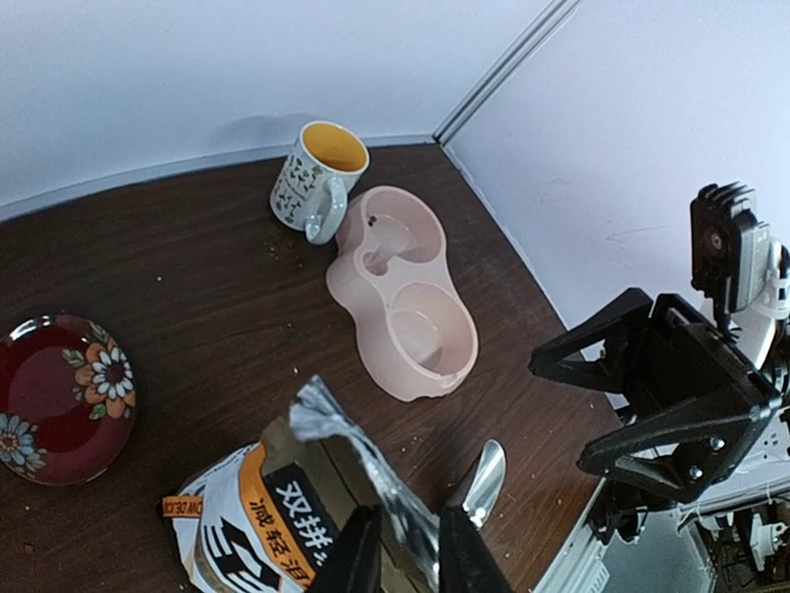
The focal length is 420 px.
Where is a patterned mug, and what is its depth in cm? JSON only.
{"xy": [315, 179], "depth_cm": 43.8}
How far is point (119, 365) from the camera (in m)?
0.32
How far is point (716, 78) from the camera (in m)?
0.47
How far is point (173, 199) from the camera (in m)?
0.44
